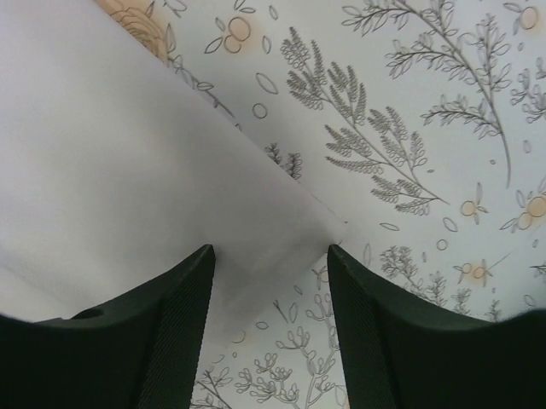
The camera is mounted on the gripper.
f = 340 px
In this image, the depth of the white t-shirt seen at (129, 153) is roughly 13.6 cm.
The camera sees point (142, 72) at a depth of 12.8 cm.
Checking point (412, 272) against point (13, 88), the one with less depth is point (13, 88).
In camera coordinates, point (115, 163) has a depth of 13.6 cm.
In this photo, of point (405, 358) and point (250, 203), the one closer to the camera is point (405, 358).
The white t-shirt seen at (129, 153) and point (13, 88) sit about 4.7 cm from each other.
